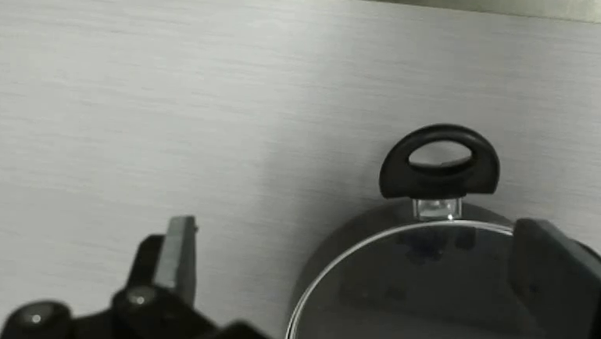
Find the distance between the pot handle at x=448, y=181 and the camera. In millimeters, please. Leave out the unit.
=> 427
the pot handle at x=448, y=181, width
In millimeters, please. Leave out the unit.
=> 55
How long is the pot handle at x=448, y=181 from one end to the other? In millimeters, please. Leave out the unit.
=> 82
